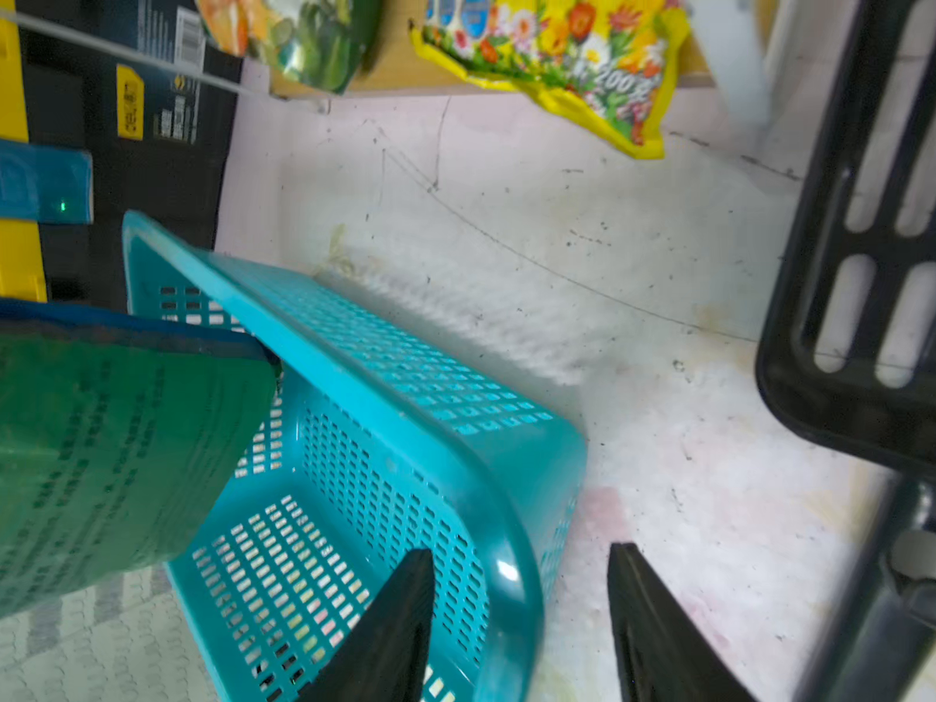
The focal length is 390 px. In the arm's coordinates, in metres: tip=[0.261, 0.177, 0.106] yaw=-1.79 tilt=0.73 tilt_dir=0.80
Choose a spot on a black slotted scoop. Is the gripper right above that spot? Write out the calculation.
Black slotted scoop: pixel (933, 243)
Spot straight below the gripper: (519, 568)
Gap right in the image ≈ 0.078 m
Gap up in the image ≈ 0.076 m
Image right, in the arm's axes = (cos(yaw), sin(yaw)) = (cos(-1.79), sin(-1.79)) = (-0.217, -0.976)
Image up, in the arm's axes = (-sin(yaw), cos(yaw)) = (0.976, -0.217)
Move = gap right × image right + gap up × image up = 0.078 × (-0.217, -0.976) + 0.076 × (0.976, -0.217) = (0.057, -0.093) m
Goal = tip + move = (0.261, 0.177) + (0.057, -0.093) = (0.318, 0.084) m
Length of the move = √(0.057² + (-0.093)²) = 0.109 m
Lined up (within 0.02 m)? 0.109 ≥ 0.02, so no
